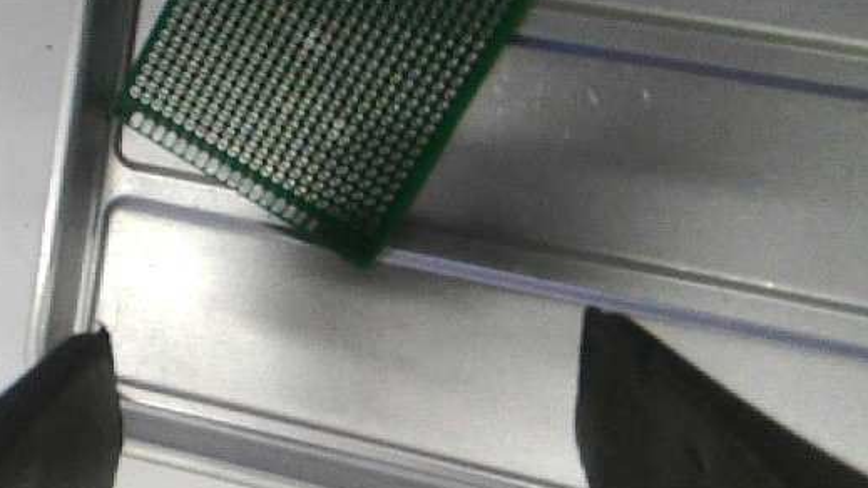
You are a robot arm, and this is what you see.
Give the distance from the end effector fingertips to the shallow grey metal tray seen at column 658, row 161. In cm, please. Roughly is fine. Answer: 7
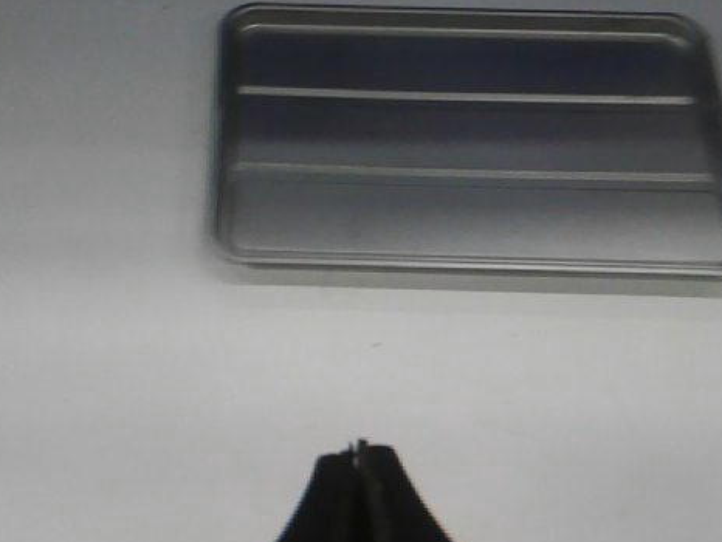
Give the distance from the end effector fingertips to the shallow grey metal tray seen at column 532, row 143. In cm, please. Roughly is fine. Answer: 27
